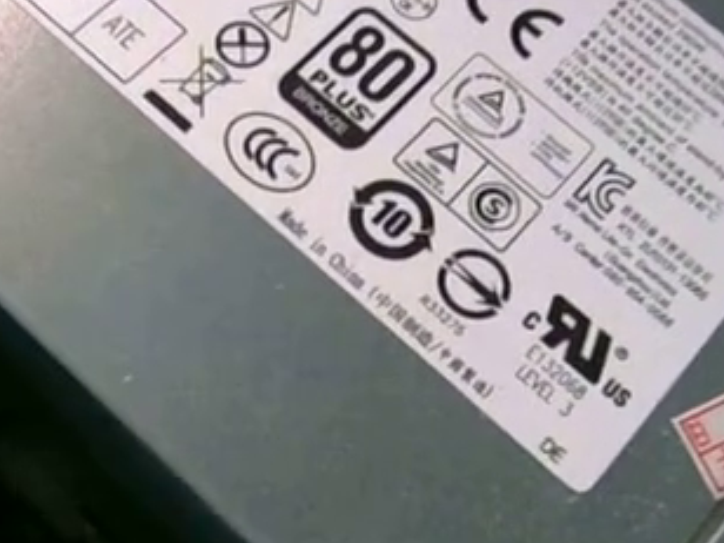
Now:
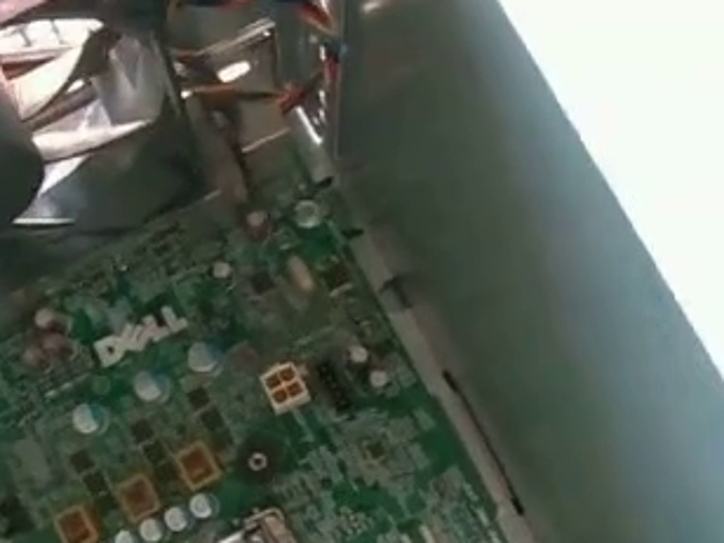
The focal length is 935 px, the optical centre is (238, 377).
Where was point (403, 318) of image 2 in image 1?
[15, 469]
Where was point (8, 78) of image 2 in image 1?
out of view
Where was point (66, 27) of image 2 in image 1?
out of view
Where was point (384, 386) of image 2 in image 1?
out of view
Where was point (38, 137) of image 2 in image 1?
out of view
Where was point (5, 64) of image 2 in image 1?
out of view
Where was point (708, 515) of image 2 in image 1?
out of view
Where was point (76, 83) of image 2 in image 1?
out of view
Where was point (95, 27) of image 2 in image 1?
out of view
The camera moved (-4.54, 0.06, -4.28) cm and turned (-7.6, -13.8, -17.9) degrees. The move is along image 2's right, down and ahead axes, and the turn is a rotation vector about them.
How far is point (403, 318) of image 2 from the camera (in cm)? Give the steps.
Match in image 1: (15, 469)
Lens distortion: small
Corrected for the turn = (15, 469) rotated by (7.6, 13.8, 17.9) degrees = (243, 309)
Parallax in x = 243 - 403 = -160 px
Pixels from centre = 243 - 238 = 5 px
Depth = (focal length · move right - pixels from centre · move ahead) / parallax = (935 · (-4.54) - 5 · (-4.28)) / (-160) = (-4244.9 - (-21.4)) / (-160) = -4223.5 / (-160) = 26.4 cm
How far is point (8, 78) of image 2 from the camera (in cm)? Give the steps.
Match in image 1: out of view, so can't triangulate
Estimated depth ≈ 16.1 cm
